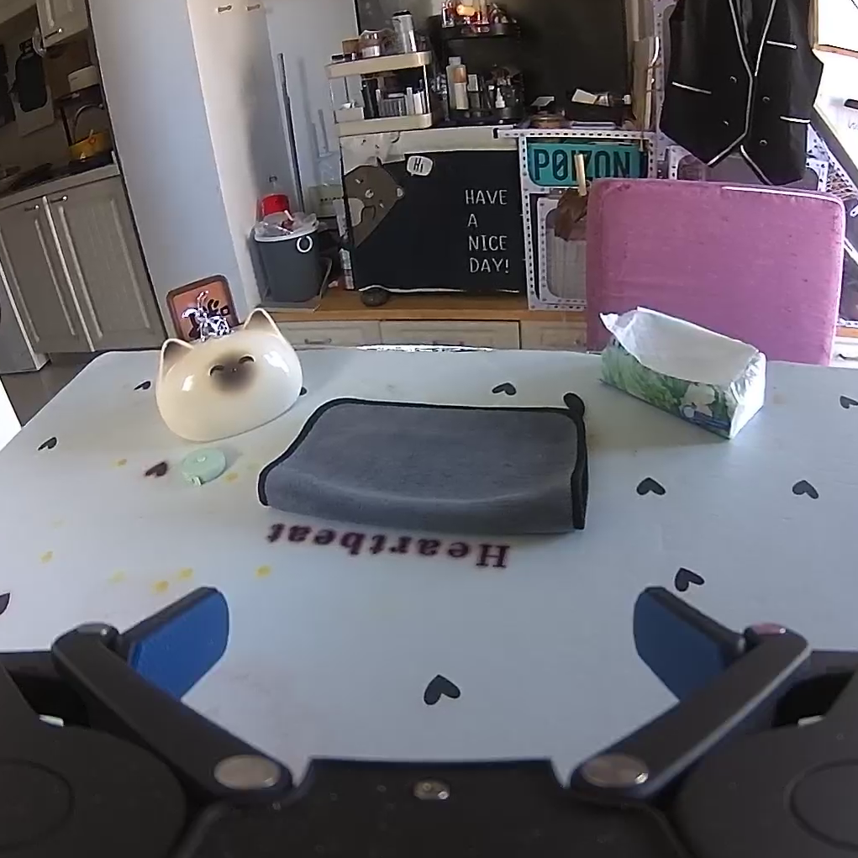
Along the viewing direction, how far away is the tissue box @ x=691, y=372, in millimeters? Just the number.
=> 591
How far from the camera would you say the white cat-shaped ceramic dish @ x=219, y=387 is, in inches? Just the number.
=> 25.9
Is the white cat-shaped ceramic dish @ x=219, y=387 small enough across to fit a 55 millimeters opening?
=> no
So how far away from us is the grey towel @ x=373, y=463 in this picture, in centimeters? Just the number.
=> 60.8
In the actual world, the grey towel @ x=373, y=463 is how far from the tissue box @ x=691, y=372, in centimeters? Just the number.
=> 33.0
